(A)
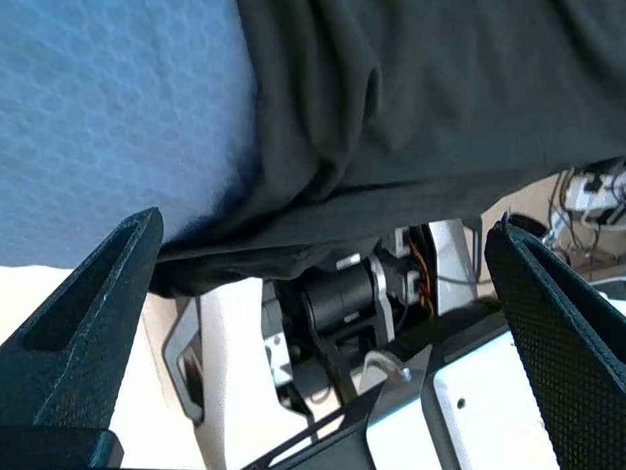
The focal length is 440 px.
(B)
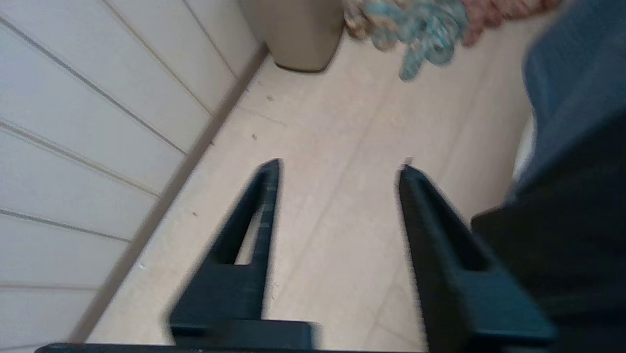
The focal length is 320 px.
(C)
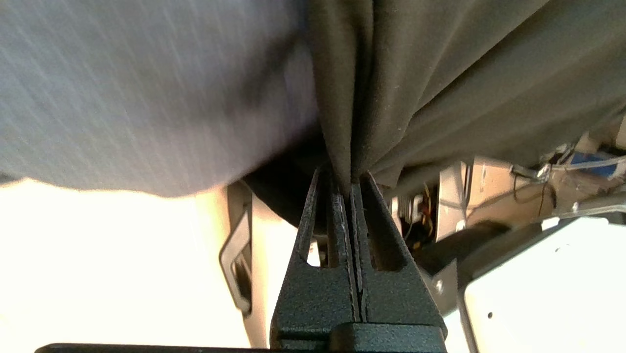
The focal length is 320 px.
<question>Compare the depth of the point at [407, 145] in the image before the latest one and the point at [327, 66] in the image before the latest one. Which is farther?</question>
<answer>The point at [327, 66] in the image before the latest one.</answer>
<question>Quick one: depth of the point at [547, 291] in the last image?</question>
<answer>Approximately 0.264 meters.</answer>
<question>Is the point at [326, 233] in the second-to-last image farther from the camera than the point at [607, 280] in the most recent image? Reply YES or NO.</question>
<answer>YES.</answer>
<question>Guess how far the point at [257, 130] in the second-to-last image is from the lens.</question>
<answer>Approximately 0.901 meters.</answer>
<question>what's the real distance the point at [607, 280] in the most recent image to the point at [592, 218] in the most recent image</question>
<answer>Approximately 0.082 meters.</answer>
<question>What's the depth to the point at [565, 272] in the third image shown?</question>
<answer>Approximately 0.270 meters.</answer>
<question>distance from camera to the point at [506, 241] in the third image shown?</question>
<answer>Approximately 0.323 meters.</answer>
